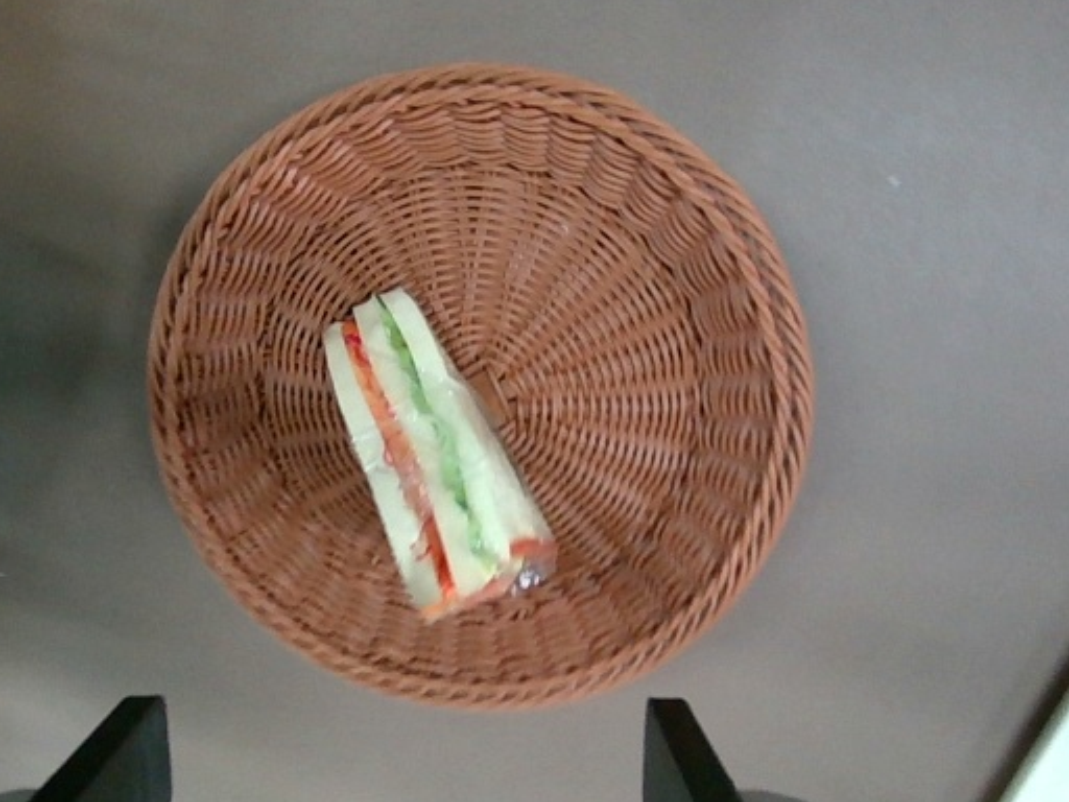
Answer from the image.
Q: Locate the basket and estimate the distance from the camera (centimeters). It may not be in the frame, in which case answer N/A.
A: (677,333), 37.9 cm
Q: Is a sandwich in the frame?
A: Yes.
